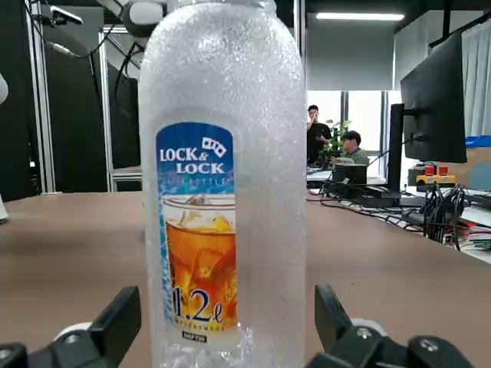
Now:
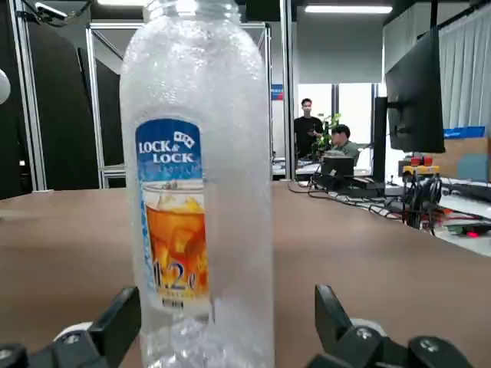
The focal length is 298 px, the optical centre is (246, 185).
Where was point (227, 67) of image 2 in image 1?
[264, 64]
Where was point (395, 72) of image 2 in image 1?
[411, 79]
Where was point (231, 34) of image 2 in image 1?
[269, 26]
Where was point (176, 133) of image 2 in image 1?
[204, 140]
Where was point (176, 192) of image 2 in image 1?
[203, 208]
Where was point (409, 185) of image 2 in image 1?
[429, 195]
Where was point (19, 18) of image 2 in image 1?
[35, 20]
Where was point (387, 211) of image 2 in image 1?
[406, 223]
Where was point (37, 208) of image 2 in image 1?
[45, 211]
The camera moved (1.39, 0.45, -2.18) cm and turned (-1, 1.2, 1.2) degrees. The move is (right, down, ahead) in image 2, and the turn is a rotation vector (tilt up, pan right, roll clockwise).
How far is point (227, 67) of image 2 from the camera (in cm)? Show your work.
In image 1: (264, 64)
Lens distortion: small
Corrected for the turn = (264, 64) rotated by (1, -1.2, -1.2) degrees = (255, 58)
Parallax in x = 255 − 227 = 28 px
Pixels from centre = 255 − 246 = 9 px
Depth = (focal length × move right − pixels from centre × move ahead) / parallax = (298 × 1.39 − 9 × (-2.18)) / 28 = (414.22 − (-19.62)) / 28 = 433.84 / 28 = 15.5 cm
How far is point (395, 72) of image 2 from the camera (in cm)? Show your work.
In image 1: (411, 79)
Lens distortion: small
Corrected for the turn = (411, 79) rotated by (1, -1.2, -1.2) degrees = (402, 71)
Parallax in x = 402 − 395 = 7 px, too small to triangulate
Estimated depth ≈ 99.0 cm
